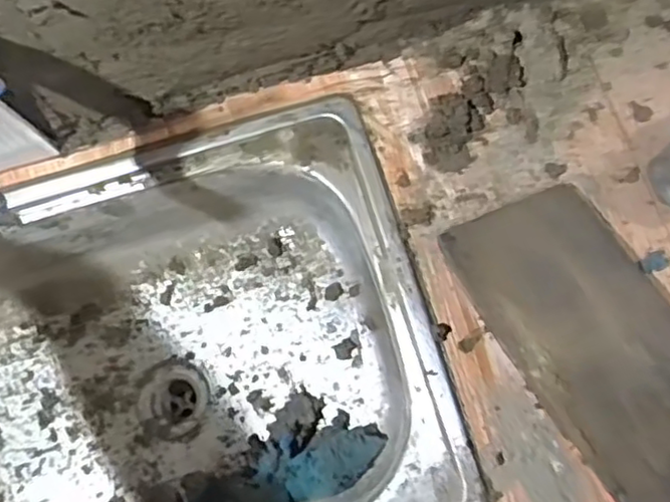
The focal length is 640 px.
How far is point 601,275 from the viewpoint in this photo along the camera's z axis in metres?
0.493

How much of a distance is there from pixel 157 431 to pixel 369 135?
14.57 inches

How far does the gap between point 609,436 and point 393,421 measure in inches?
9.85

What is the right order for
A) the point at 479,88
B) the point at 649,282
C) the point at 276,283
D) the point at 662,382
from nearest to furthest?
the point at 662,382, the point at 649,282, the point at 479,88, the point at 276,283

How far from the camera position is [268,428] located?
661 millimetres

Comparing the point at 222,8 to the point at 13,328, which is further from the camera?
the point at 13,328

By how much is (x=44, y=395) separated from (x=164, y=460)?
0.472ft

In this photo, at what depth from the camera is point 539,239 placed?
1.645ft

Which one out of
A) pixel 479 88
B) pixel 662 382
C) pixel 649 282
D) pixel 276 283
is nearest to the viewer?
pixel 662 382

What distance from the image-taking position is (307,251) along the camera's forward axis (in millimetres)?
691

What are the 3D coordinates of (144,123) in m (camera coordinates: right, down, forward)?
(-0.171, -0.117, 0.620)

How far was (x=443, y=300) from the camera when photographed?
538mm

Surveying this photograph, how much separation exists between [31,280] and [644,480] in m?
0.611

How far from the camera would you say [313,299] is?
68.5 cm

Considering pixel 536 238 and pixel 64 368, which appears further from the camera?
pixel 64 368

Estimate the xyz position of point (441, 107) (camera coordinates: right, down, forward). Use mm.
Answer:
(98, -130, 574)

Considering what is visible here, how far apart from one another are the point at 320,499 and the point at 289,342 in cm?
15.8

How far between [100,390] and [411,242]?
37.1 centimetres

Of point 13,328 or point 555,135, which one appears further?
point 13,328

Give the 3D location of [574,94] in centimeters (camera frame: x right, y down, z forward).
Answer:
(21.9, -14.3, 56.1)

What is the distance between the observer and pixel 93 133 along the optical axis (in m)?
0.615

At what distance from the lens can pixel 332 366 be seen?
2.181ft

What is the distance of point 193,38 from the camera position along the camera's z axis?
54.2 centimetres
